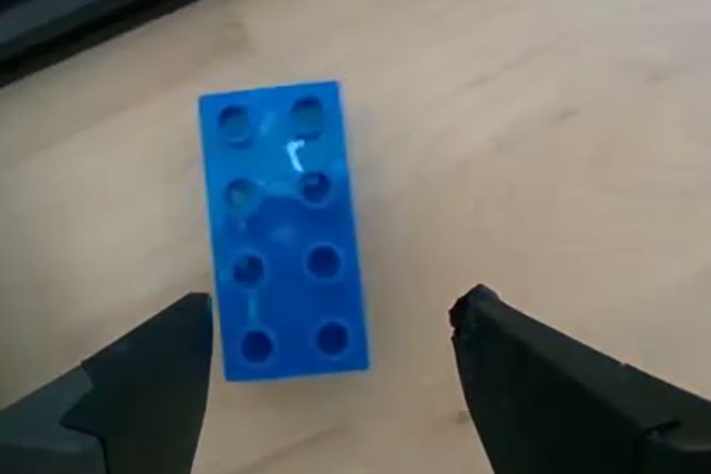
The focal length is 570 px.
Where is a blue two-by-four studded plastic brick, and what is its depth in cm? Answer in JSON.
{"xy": [273, 147], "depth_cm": 12.7}
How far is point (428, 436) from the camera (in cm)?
14.4
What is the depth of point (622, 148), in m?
0.14
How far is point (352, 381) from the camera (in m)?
0.14
